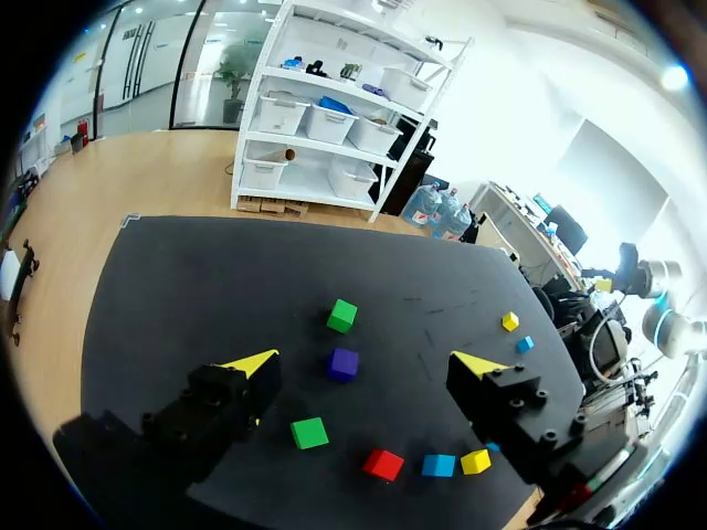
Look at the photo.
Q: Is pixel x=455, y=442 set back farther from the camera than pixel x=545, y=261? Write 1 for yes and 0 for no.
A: 0
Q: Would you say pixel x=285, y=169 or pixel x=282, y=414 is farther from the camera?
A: pixel x=285, y=169
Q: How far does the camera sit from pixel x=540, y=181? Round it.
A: 2.5m
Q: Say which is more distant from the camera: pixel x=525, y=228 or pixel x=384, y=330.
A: pixel x=525, y=228
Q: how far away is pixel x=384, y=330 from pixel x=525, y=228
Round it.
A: 3.3m
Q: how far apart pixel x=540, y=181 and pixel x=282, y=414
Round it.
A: 3.9m
